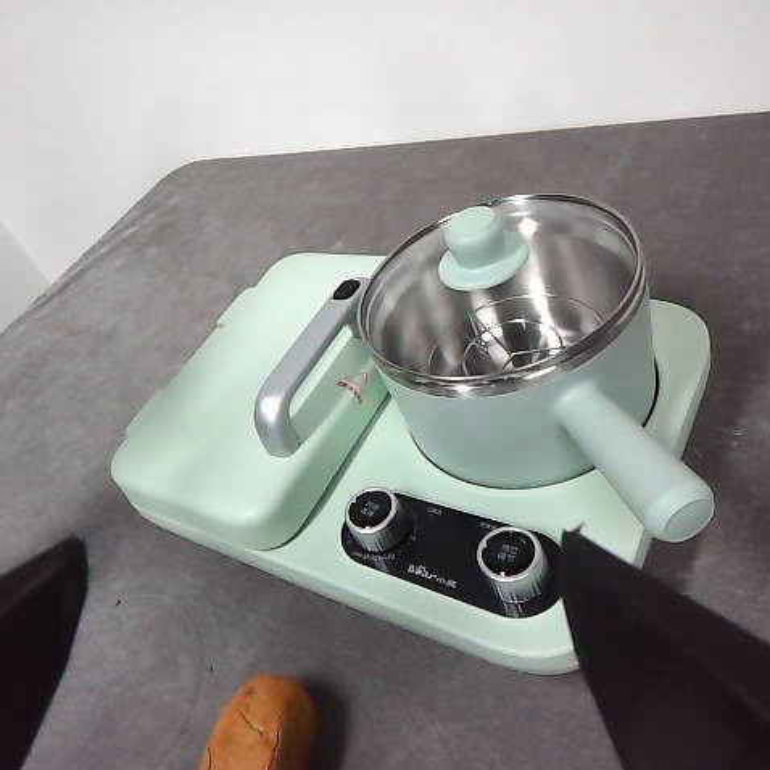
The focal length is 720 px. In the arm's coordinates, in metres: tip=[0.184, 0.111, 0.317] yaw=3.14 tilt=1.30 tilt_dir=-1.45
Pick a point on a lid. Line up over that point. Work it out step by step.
Lid: at (500, 297)
Spot straight below the gripper: below the picture
Gap right in the picture: about 0.044 m
Gap up in the picture: about 0.258 m
Picture right, in the arm's axes = (cos(yaw), sin(yaw)) = (cos(3.14), sin(3.14)) = (-1.000, 0.002)
Picture up, in the arm's axes = (-sin(yaw), cos(yaw)) = (-0.002, -1.000)
Move = gap right * picture right + gap up * picture up = 0.044 * (-1.000, 0.002) + 0.258 * (-0.002, -1.000) = (-0.045, -0.258) m
New position = tip + move = (0.184, 0.111) + (-0.045, -0.258) = (0.139, -0.147) m
Distance to move = sqrt((-0.045)^2 + (-0.258)^2) = 0.262 m
Lined up already (within 0.02 m)? 0.262 >= 0.02, so no
